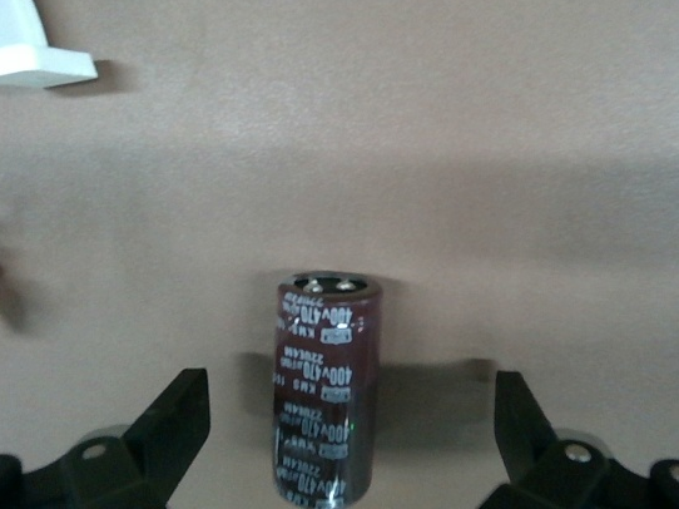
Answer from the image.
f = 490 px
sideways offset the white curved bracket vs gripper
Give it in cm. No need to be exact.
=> 9 cm to the left
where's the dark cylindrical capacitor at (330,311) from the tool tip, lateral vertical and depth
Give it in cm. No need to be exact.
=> 0 cm to the left, 4 cm up and 3 cm back
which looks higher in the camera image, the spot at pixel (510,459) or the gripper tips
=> the gripper tips
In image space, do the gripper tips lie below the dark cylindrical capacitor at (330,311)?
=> yes
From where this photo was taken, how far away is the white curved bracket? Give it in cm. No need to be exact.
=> 13 cm
